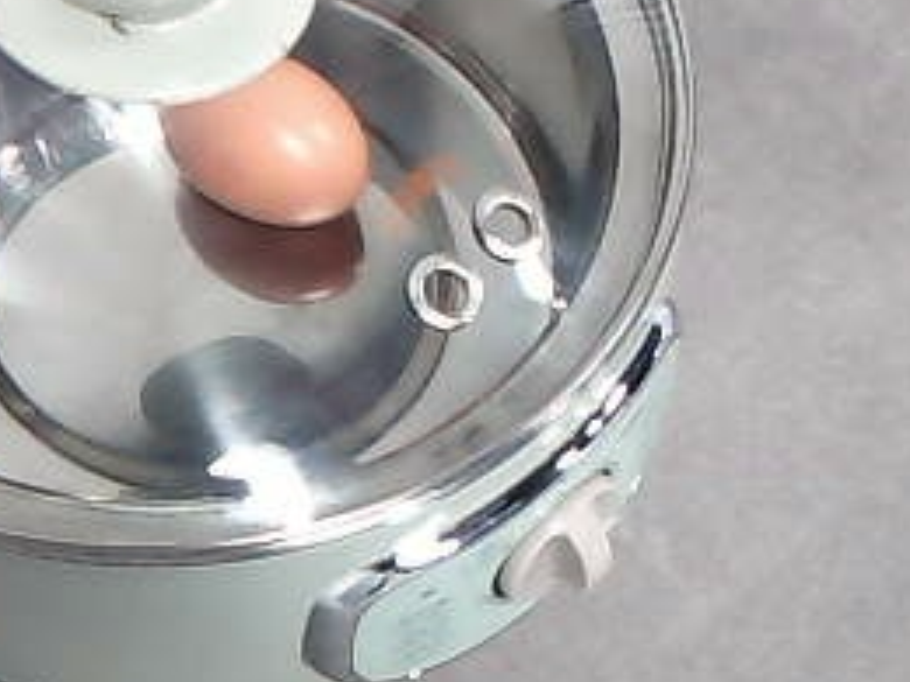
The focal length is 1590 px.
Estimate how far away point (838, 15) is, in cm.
56.1
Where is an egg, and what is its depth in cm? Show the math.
Pixel: (274, 155)
Opposite edges: (193, 188), (354, 120)
Span in the image = sqrt((354 - 193)^2 + (188 - 120)^2) = 175 px
Real span ≈ 4.8 cm
Depth = focal length * real span / span in the image = 1590 * 4.8 / 175 = 43.6 cm
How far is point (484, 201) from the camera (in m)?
0.449
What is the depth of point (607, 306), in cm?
36.0
